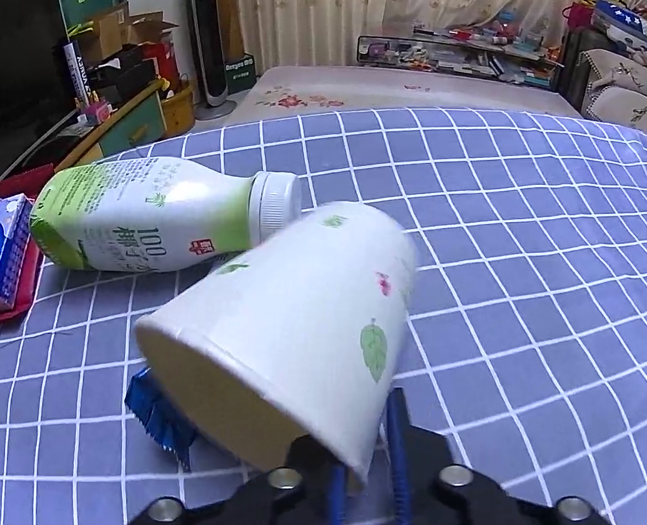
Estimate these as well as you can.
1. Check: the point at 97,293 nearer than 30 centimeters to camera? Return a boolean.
true
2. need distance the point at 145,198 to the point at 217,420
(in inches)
4.0 inches
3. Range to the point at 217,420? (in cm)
11.2 centimeters
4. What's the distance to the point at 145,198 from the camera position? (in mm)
158 millimeters
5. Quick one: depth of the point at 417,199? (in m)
0.218 meters
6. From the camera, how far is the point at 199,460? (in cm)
12.4 centimeters
